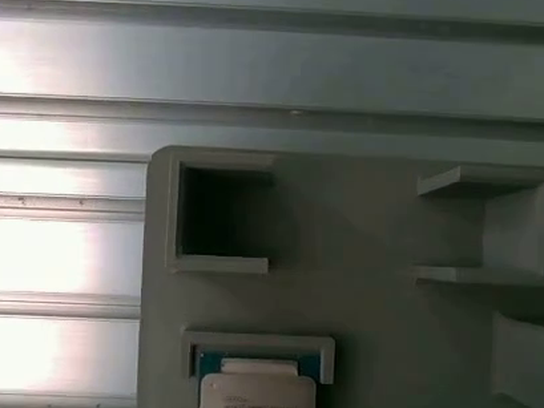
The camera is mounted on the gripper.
Operator: Checking: how far is the point at x=124, y=319 from my camera right now? In centimetres, please.
Robot: Roughly 20.6 cm from the viewpoint.
Operator: Is the separation between the point at x=391, y=279 and the camera under 9.7 cm? True or false?
Robot: false
Operator: camera to the point at x=297, y=189 distance pls
In centimetres, please.
Robot: Close to 20.8 cm.
Operator: Quick one: depth of the point at x=436, y=12? In centimetres, please.
Robot: It's about 22.4 cm away.
